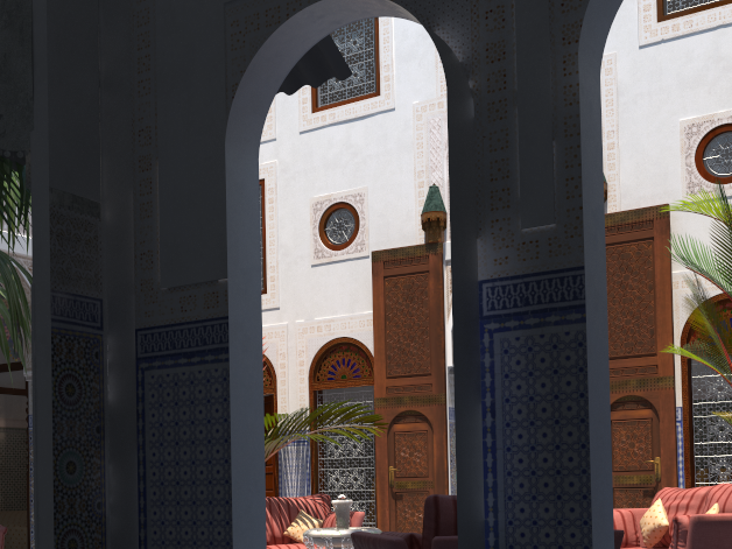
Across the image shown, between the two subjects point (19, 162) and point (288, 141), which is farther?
point (288, 141)

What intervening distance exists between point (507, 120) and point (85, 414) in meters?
1.48

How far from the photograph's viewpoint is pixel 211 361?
2896 millimetres

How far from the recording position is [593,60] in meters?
2.41

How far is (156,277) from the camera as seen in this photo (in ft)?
10.0

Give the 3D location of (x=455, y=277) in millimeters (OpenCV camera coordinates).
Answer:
(205, 11, 2401)

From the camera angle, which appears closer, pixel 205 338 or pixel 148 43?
pixel 205 338

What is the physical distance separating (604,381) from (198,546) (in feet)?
4.13

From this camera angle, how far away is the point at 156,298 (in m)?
3.04

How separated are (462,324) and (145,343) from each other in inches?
42.9

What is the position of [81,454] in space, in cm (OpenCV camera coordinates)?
(-85, 53, 297)

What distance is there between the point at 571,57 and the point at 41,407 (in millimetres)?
1657

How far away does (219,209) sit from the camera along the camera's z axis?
296cm

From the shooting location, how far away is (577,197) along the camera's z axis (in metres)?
2.42

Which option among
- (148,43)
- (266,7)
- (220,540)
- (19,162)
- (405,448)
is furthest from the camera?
(405,448)

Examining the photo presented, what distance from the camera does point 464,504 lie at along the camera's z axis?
90.9 inches

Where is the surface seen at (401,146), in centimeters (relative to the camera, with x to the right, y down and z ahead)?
(27, -96, 819)

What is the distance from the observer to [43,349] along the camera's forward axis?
2848mm

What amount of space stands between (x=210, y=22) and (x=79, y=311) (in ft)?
3.00

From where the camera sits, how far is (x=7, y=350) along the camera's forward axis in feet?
18.3

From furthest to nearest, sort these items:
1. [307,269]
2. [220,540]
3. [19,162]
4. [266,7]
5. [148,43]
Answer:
[307,269], [19,162], [148,43], [266,7], [220,540]

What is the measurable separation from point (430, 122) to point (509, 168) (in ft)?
18.5

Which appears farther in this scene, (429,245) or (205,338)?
(429,245)
